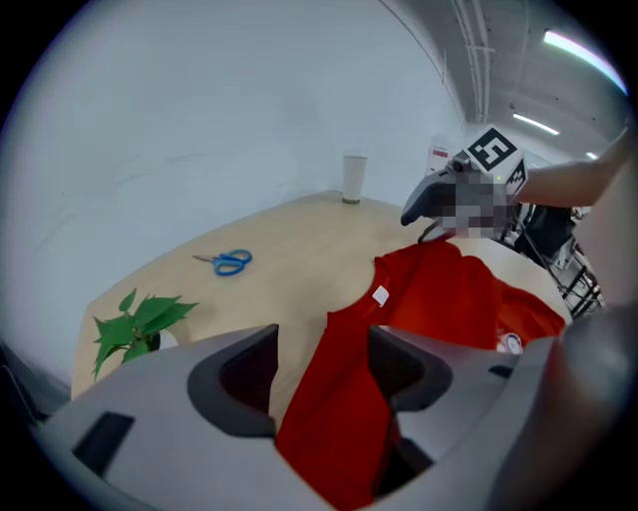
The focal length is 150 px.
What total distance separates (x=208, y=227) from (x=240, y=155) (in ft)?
0.857

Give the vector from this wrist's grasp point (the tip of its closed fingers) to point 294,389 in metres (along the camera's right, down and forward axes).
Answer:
(-0.034, 0.075, 0.003)

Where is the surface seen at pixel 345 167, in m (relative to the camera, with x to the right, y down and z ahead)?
(0.081, -0.300, 0.472)

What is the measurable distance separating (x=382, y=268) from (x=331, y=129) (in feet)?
2.165

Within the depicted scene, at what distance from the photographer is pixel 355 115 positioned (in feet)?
1.910

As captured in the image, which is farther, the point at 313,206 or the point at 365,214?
the point at 313,206

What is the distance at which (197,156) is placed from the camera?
0.318 meters

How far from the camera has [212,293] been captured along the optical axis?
20.1 centimetres

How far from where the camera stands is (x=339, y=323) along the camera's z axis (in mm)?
156

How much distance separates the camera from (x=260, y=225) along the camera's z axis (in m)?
0.394

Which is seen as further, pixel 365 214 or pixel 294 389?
pixel 365 214

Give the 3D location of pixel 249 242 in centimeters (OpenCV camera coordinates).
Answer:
(-16.4, -2.8, 32.2)

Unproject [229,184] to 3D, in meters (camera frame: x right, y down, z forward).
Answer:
(-0.303, -0.231, 0.424)

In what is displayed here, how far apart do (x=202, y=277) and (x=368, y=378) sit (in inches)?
11.37

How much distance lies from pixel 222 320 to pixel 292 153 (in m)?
0.588

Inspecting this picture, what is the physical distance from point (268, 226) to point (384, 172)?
95.8 cm

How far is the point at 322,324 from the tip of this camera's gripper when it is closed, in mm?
70

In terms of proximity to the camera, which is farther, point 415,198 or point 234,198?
point 234,198

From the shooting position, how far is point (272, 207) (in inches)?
20.12

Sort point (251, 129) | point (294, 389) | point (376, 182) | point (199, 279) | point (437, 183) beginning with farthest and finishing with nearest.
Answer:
point (376, 182), point (251, 129), point (199, 279), point (437, 183), point (294, 389)

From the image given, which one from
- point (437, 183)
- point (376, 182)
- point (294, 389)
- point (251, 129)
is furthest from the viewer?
point (376, 182)

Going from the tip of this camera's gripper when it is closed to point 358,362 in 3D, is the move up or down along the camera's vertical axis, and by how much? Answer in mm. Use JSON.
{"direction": "down", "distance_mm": 52}

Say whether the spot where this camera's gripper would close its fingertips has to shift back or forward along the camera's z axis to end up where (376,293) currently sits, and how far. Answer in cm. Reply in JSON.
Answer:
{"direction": "forward", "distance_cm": 7.8}

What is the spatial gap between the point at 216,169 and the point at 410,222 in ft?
1.762

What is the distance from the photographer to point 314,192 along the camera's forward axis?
662 mm

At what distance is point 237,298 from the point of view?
197 mm

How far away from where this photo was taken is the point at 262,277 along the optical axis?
0.767 ft
